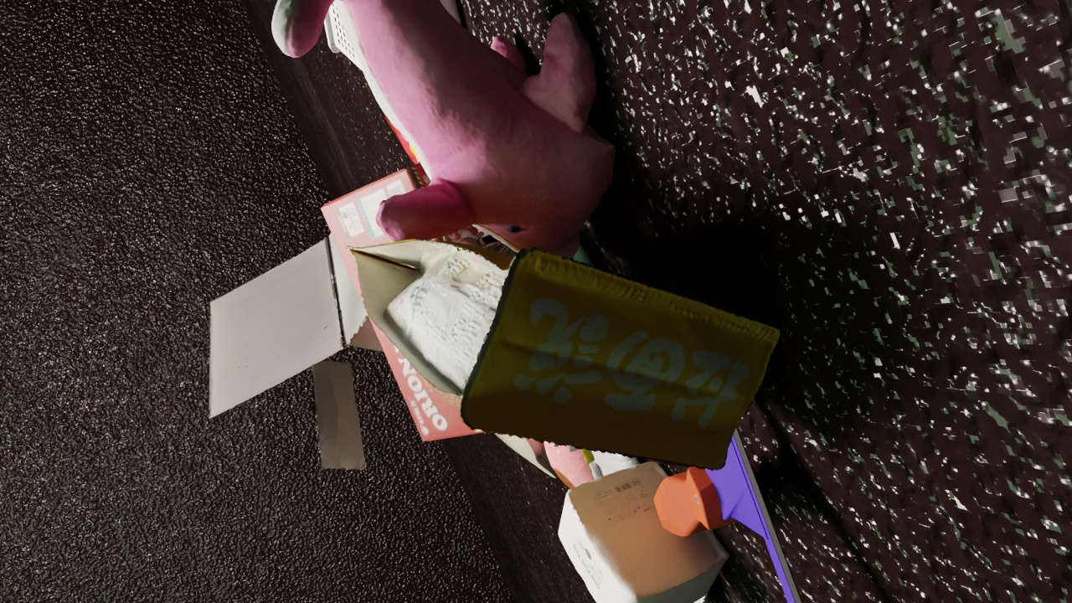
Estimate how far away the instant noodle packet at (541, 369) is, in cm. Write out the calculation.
Edges: (360, 293), (768, 361)
Real size ≈ 23.6 cm
Size in pixels = √((768 - 360)² + (361 - 293)²) = 414 px
Focal length ≈ 770 px
Depth = focal length × real size / size in pixels = 770 × 23.6 / 414 = 43.9 cm
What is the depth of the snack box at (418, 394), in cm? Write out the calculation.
Edges: (369, 183), (471, 434)
Real size ≈ 24.0 cm
Size in pixels = √((471 - 369)² + (434 - 183)²) = 271 px
Depth = focal length × real size / size in pixels = 770 × 24.0 / 271 = 68.2 cm
